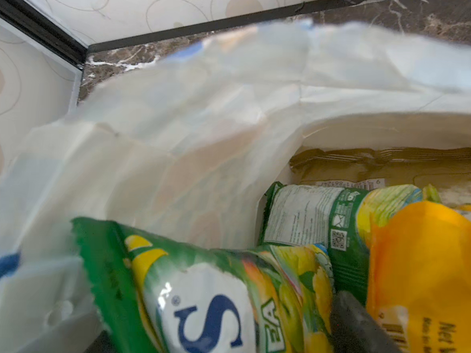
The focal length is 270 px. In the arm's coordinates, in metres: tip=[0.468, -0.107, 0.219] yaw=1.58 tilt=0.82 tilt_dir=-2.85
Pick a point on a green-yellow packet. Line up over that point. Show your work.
Green-yellow packet: pixel (225, 290)
Where the gripper would land: (238, 311)
Error right in the picture ≈ 0.002 m
Error up in the picture ≈ 0.008 m
Picture right, in the arm's axes = (cos(yaw), sin(yaw)) = (cos(1.58), sin(1.58)) = (-0.009, 1.000)
Picture up, in the arm's axes = (-sin(yaw), cos(yaw)) = (-1.000, -0.009)
Move = error right × picture right + error up × picture up = 0.002 × (-0.009, 1.000) + 0.008 × (-1.000, -0.009) = (-0.008, 0.002) m
New position = tip + move = (0.468, -0.107) + (-0.008, 0.002) = (0.460, -0.105) m
Length of the move = √((-0.008)² + 0.002²) = 0.008 m
Lined up before moving (within 0.02 m)? 0.008 < 0.02, so yes
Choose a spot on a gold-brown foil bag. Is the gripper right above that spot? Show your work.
Gold-brown foil bag: pixel (442, 173)
Where the gripper would land: (238, 311)
Error right in the picture ≈ 0.126 m
Error up in the picture ≈ 0.071 m
Picture right, in the arm's axes = (cos(yaw), sin(yaw)) = (cos(1.58), sin(1.58)) = (-0.009, 1.000)
Picture up, in the arm's axes = (-sin(yaw), cos(yaw)) = (-1.000, -0.009)
Move = error right × picture right + error up × picture up = 0.126 × (-0.009, 1.000) + 0.071 × (-1.000, -0.009) = (-0.072, 0.125) m
New position = tip + move = (0.468, -0.107) + (-0.072, 0.125) = (0.396, 0.018) m
Length of the move = √((-0.072)² + 0.125²) = 0.144 m
Lined up (within 0.02 m)? 0.144 ≥ 0.02, so no
